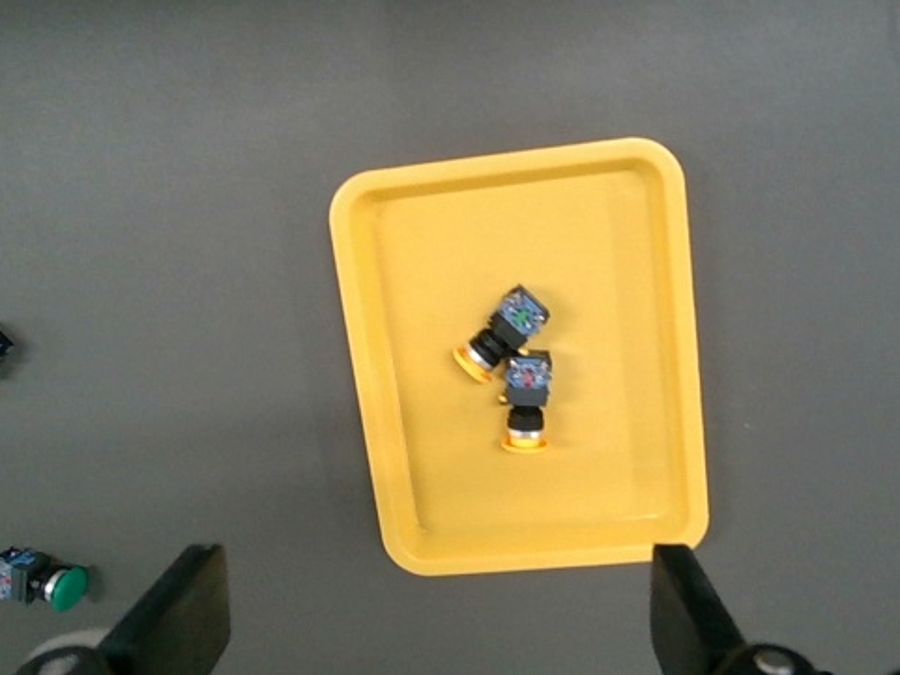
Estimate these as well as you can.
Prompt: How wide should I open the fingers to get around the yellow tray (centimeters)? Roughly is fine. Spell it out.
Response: Twenty-seven centimetres.

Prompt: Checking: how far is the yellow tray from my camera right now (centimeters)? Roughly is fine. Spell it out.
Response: Fifty-six centimetres.

